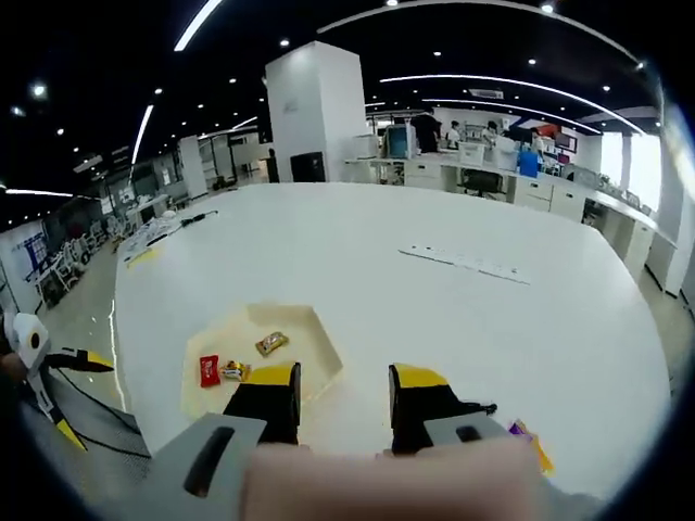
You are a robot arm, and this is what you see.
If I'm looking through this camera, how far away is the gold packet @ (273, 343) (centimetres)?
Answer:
28.1 cm.
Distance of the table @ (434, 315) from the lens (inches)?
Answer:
12.4 in.
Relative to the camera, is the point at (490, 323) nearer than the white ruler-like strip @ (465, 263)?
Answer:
Yes.
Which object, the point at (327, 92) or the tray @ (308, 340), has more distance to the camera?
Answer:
The point at (327, 92).
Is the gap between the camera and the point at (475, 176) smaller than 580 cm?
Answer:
Yes.
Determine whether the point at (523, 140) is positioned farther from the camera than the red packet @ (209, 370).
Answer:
Yes.
